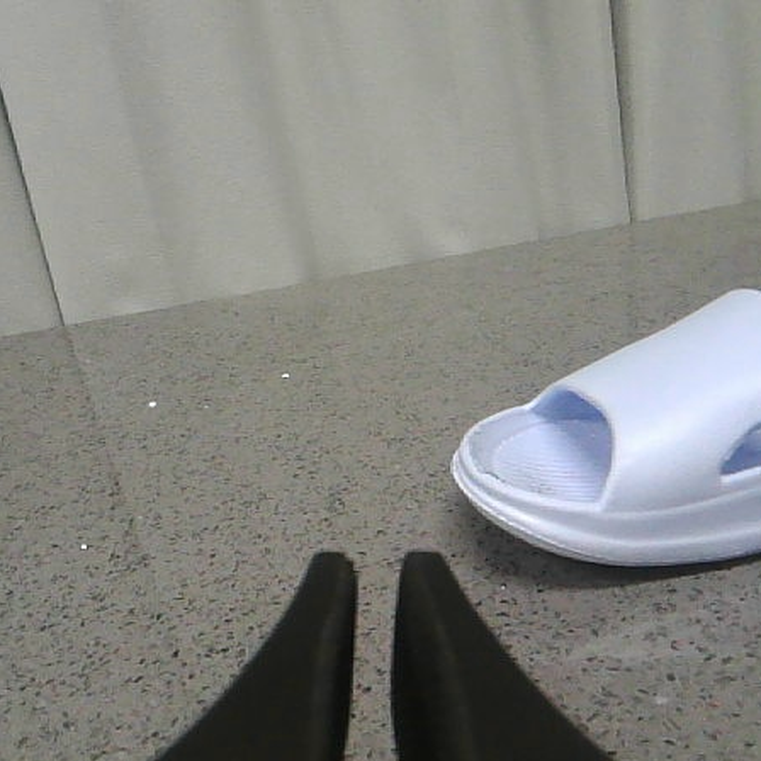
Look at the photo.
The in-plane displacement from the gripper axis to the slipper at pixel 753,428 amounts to 0.110 m right and 0.028 m down.
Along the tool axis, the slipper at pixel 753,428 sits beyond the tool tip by 0.124 m.
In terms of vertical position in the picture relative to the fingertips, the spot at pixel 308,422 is further up.
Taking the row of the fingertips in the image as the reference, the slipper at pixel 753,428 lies above it.
